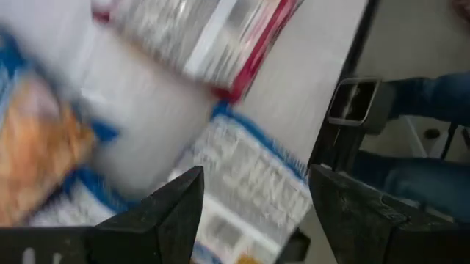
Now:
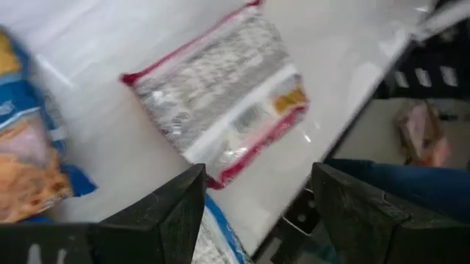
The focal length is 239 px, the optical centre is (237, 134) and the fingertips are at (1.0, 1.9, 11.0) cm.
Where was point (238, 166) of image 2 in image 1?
[250, 70]
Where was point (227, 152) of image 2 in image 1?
[231, 59]
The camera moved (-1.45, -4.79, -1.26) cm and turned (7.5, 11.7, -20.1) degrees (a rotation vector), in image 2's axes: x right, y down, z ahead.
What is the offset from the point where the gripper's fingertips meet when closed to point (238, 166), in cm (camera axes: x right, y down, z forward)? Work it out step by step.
In image 1: (250, 70)
Lens distortion: small
Without the rotation = (250, 70) rotated by (-7.5, -11.7, 20.1) degrees = (218, 102)
Shift in y = 102 − 166 = -64 px
Pixels from centre = 102 − 134 = -32 px
Depth = (focal length × move down − pixels from centre × move ahead) / shift = (239 × (-4.79) − (-32) × (-1.26)) / (-64) = (-1144.81 − 40.32) / (-64) = -1185.13 / (-64) = 18.5 cm
Right of the camera = (x − centre x) × depth / focal length = (238 − 237) × 18.5 / 239 = 0.1 cm
Down from the camera = (y − centre y) × depth / focal length = (166 − 134) × 18.5 / 239 = 2.5 cm
Offset = (right, down, depth) − fingertips = (0.1, 2.5, 18.5) − (1.0, 1.9, 11.0) = (-0.9, 0.6, 7.5) cm
Is that point where the fingertips would close? no
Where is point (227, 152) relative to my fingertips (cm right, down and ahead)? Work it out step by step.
In image 1: (231, 59)
Lens distortion: small
Without the rotation = (231, 59) rotated by (-7.5, -11.7, 20.1) degrees = (204, 85)
Shift in y = 85 − 152 = -67 px
Pixels from centre = 85 − 134 = -49 px
Depth = (focal length × move down − pixels from centre × move ahead) / shift = (239 × (-4.79) − (-49) × (-1.26)) / (-67) = (-1144.81 − 61.74) / (-67) = -1206.55 / (-67) = 18.0 cm
Right of the camera = (x − centre x) × depth / focal length = (227 − 237) × 18.0 / 239 = -0.8 cm
Down from the camera = (y − centre y) × depth / focal length = (152 − 134) × 18.0 / 239 = 1.4 cm
Offset = (right, down, depth) − fingertips = (-0.8, 1.4, 18.0) − (1.0, 1.9, 11.0) = (-1.8, -0.5, 7.0) cm
Is that point where the fingertips would close? no
